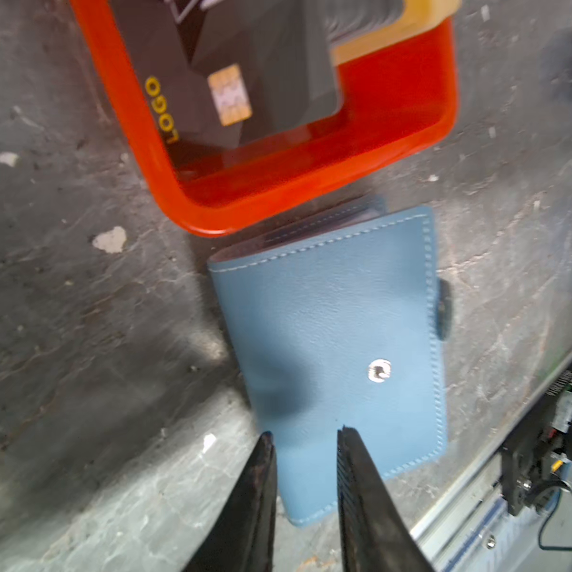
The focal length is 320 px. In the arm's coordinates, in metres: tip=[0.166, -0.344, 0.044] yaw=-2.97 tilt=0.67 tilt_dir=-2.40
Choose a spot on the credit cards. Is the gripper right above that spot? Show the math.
Credit cards: at (249, 65)
Going straight down, the gripper lands at: (275, 422)
Error right in the picture ≈ -0.015 m
Error up in the picture ≈ 0.098 m
Picture right, in the arm's axes = (cos(yaw), sin(yaw)) = (cos(-2.97), sin(-2.97)) = (-0.985, -0.171)
Picture up, in the arm's axes = (-sin(yaw), cos(yaw)) = (0.171, -0.985)
Move = error right * picture right + error up * picture up = -0.015 * (-0.985, -0.171) + 0.098 * (0.171, -0.985) = (0.032, -0.094) m
Goal = tip + move = (0.166, -0.344) + (0.032, -0.094) = (0.198, -0.438) m
Distance to move = sqrt(0.032^2 + (-0.094)^2) = 0.099 m
Lined up (within 0.02 m)? 0.099 >= 0.02, so no
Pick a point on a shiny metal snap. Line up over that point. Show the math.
Shiny metal snap: at (379, 370)
Going straight down, the gripper lands at: (275, 422)
Error right in the picture ≈ 0.036 m
Error up in the picture ≈ 0.014 m
Picture right, in the arm's axes = (cos(yaw), sin(yaw)) = (cos(-2.97), sin(-2.97)) = (-0.985, -0.171)
Picture up, in the arm's axes = (-sin(yaw), cos(yaw)) = (0.171, -0.985)
Move = error right * picture right + error up * picture up = 0.036 * (-0.985, -0.171) + 0.014 * (0.171, -0.985) = (-0.033, -0.020) m
Goal = tip + move = (0.166, -0.344) + (-0.033, -0.020) = (0.133, -0.364) m
Distance to move = sqrt((-0.033)^2 + (-0.020)^2) = 0.039 m
Lined up before the move (within 0.02 m)? 0.039 >= 0.02, so no
